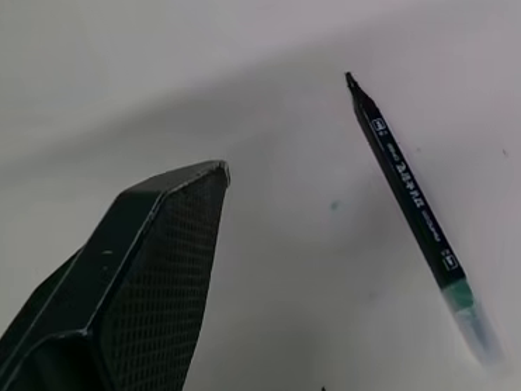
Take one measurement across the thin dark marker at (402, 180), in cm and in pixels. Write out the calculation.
Real size ≈ 13.9 cm
Edges: (351, 73), (489, 358)
Size in the image = √((489 - 351)² + (358 - 73)²) = 317 px
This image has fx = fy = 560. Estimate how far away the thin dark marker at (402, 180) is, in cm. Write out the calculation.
Depth = focal length · real size / size in the image = 560 · 13.9 / 317 = 24.6 cm
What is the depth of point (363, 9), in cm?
29.4
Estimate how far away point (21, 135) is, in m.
0.204
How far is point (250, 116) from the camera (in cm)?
24.0
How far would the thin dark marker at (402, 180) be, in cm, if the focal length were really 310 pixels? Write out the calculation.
Depth = focal length · real size / size in the image = 310 · 13.9 / 317 = 13.6 cm
